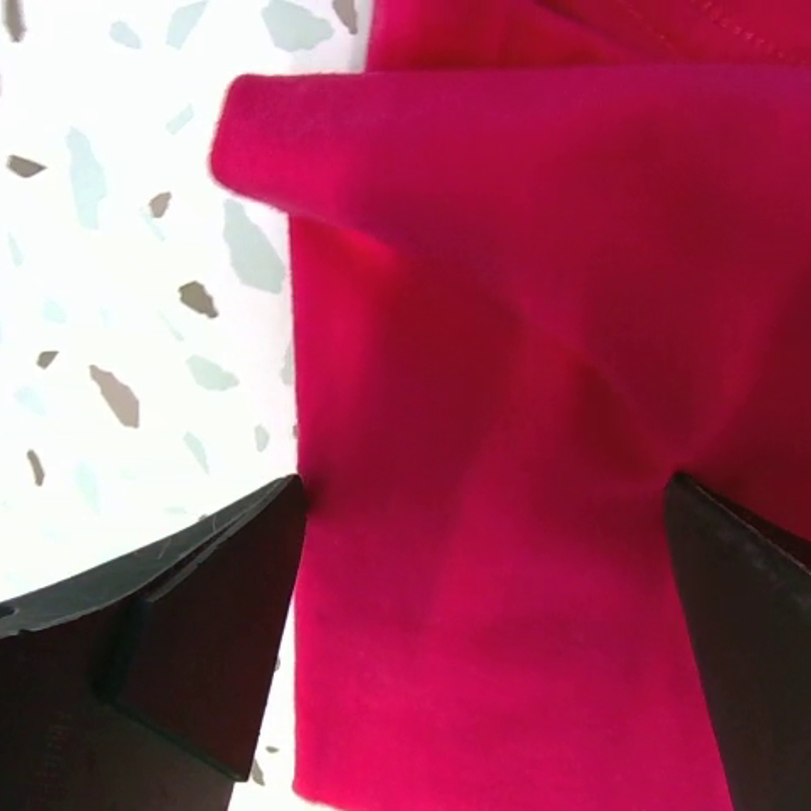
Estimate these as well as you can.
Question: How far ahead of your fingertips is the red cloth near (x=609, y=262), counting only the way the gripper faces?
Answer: 2.3 cm

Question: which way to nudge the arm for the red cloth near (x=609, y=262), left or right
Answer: right

